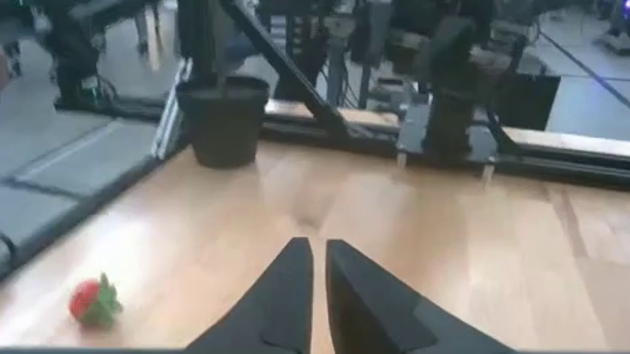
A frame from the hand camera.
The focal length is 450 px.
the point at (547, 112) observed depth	232 cm
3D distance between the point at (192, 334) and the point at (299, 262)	27 cm
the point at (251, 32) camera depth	60 cm
